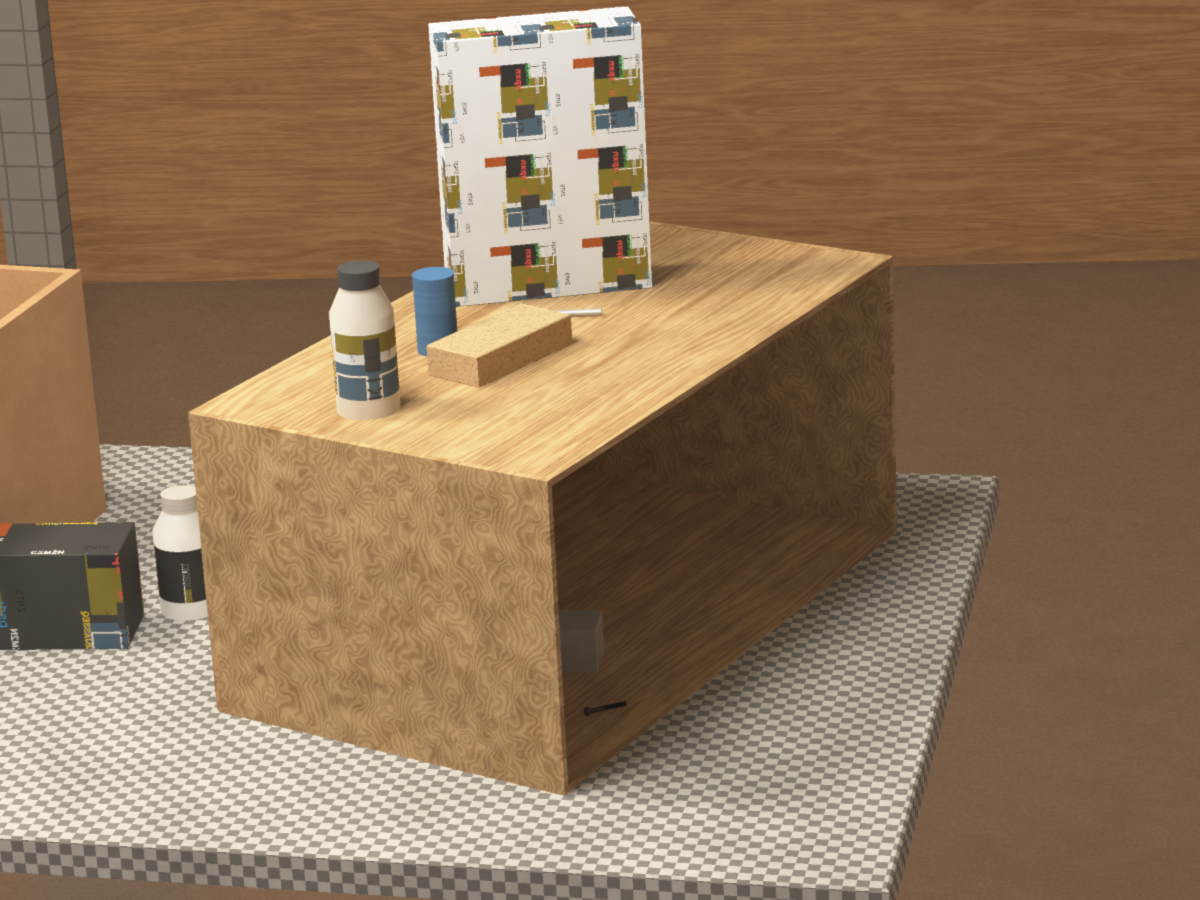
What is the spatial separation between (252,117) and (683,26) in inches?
28.62

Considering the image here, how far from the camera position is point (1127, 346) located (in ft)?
17.36

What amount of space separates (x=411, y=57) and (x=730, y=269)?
292.1 centimetres

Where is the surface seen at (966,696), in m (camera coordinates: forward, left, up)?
(4.188, -0.445, -0.299)

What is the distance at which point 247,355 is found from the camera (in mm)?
5435

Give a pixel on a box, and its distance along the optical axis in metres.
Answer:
(542, 155), 2.678 metres

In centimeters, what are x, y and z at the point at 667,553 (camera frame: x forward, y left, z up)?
(283.6, -5.5, -8.5)

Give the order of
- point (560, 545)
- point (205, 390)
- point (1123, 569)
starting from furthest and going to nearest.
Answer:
point (205, 390), point (1123, 569), point (560, 545)

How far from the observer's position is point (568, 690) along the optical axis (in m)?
2.60

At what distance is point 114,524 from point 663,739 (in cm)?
50.7

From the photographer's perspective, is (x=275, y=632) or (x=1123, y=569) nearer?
(x=275, y=632)

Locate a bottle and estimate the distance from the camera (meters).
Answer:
(363, 344), 2.471 meters

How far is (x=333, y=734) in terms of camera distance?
8.381 ft

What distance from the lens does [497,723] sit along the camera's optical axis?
8.091 ft

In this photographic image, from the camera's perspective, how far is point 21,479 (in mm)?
2836

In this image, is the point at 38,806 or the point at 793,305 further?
the point at 793,305

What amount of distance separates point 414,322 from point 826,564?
1.304 feet

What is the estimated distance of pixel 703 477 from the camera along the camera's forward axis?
2.95 m

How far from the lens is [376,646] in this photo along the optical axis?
2502mm
